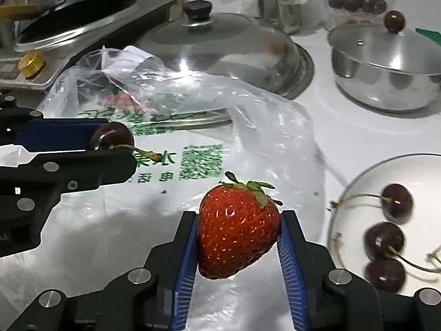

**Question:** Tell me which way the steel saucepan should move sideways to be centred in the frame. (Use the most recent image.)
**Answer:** left

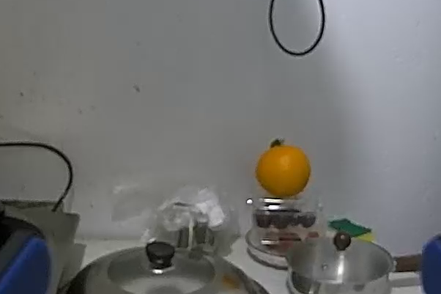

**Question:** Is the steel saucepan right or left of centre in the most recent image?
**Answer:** right

